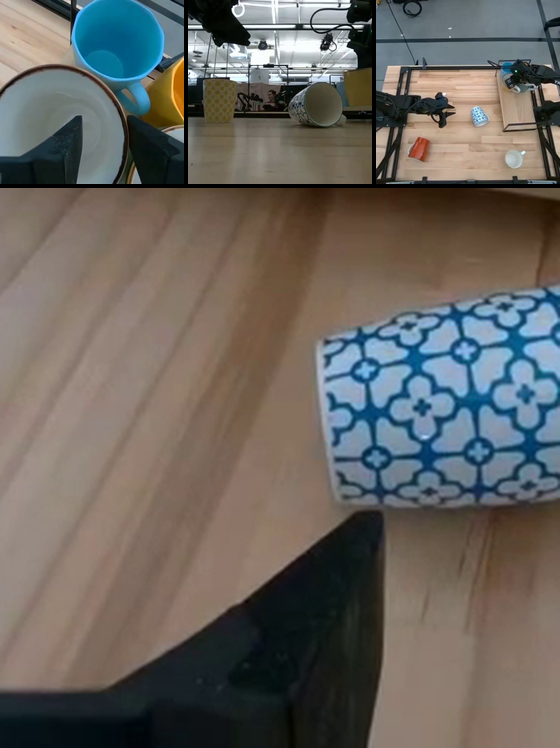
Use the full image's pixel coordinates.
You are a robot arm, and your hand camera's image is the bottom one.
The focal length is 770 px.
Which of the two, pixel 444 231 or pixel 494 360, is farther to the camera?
pixel 444 231

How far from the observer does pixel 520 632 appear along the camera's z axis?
0.285 metres

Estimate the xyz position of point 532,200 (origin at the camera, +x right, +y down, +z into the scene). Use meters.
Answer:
(0.145, -0.154, 0.420)

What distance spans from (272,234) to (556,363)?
0.213 meters

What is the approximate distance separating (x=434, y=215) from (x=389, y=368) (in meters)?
0.193

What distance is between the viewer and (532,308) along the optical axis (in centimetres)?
26.3

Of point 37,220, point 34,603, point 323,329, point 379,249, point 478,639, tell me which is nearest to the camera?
point 478,639

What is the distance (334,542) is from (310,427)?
0.253m

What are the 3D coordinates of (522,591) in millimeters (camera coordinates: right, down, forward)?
(95, 49, 293)

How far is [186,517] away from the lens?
1.070 feet

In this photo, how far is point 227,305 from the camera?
1.283ft

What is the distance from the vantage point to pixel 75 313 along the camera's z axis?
39.5 centimetres

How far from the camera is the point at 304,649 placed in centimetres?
6.8

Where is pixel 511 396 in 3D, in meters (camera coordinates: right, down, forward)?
(0.079, -0.024, 0.254)

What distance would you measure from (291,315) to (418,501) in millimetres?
141

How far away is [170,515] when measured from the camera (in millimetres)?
328

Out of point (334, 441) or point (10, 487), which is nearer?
point (334, 441)

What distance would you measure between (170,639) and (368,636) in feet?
0.717

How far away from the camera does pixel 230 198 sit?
43.6cm

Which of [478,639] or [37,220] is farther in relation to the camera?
[37,220]

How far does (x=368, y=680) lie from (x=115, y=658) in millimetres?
219

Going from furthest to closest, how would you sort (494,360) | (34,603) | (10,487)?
(10,487) → (34,603) → (494,360)

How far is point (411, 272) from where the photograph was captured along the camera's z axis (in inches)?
15.57
